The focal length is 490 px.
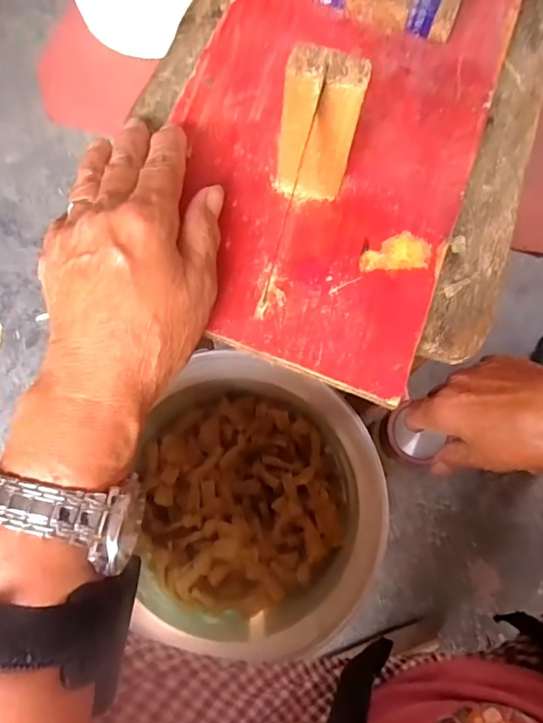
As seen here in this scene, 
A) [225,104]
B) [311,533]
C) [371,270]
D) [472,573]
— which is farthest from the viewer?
[472,573]

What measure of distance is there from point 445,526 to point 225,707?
44.6cm

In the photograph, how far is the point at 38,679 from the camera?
0.179 meters

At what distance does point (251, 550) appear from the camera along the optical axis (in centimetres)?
50.7

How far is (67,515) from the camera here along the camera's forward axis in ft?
0.620

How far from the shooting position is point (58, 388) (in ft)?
0.667

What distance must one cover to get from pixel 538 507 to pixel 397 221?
567 millimetres

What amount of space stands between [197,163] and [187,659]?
29.1 cm

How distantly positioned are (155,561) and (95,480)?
0.361 meters

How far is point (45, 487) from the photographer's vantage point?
18.9 cm

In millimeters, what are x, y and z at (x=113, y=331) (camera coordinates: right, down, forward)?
(-66, -13, 207)

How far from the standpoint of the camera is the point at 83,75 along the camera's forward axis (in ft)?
2.698

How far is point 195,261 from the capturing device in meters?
0.228

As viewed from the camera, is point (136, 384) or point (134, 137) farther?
point (134, 137)

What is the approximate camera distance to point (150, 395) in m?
0.215

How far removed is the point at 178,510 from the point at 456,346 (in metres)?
0.391

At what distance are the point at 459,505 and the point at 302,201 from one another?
0.535 metres

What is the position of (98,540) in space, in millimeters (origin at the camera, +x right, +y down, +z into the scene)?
(-67, 70, 192)

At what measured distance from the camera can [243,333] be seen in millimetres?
243

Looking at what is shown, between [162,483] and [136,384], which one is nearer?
[136,384]

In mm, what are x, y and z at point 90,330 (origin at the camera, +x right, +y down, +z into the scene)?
(-77, -13, 209)

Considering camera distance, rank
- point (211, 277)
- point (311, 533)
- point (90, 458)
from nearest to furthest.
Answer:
point (90, 458)
point (211, 277)
point (311, 533)

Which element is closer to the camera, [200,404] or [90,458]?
[90,458]
